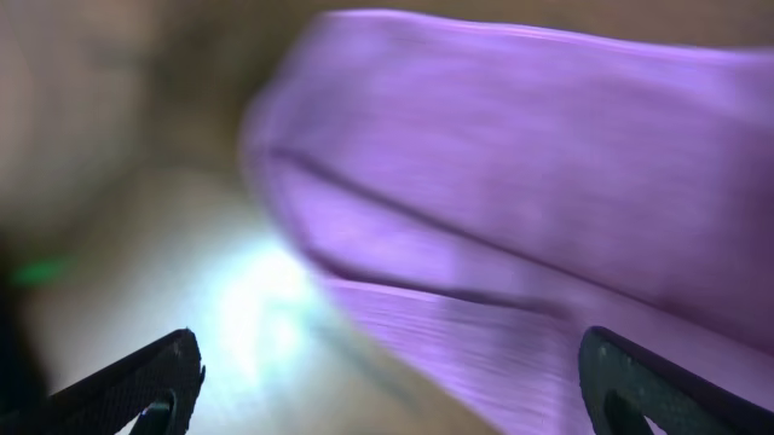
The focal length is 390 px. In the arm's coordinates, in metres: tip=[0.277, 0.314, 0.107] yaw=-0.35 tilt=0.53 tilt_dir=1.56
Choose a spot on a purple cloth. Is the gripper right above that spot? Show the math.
Purple cloth: at (514, 174)
Spot straight below the gripper: (427, 296)
Gap right in the picture ≈ 0.046 m
Gap up in the picture ≈ 0.064 m
Picture right, in the arm's axes = (cos(yaw), sin(yaw)) = (cos(-0.35), sin(-0.35)) = (0.939, -0.343)
Picture up, in the arm's axes = (-sin(yaw), cos(yaw)) = (0.343, 0.939)
Move = gap right · picture right + gap up · picture up = 0.046 · (0.939, -0.343) + 0.064 · (0.343, 0.939) = (0.065, 0.044) m
Goal = tip + move = (0.277, 0.314) + (0.065, 0.044) = (0.342, 0.358) m
Length of the move = √(0.065² + 0.044²) = 0.078 m
Lined up (within 0.02 m)? 0.078 ≥ 0.02, so no
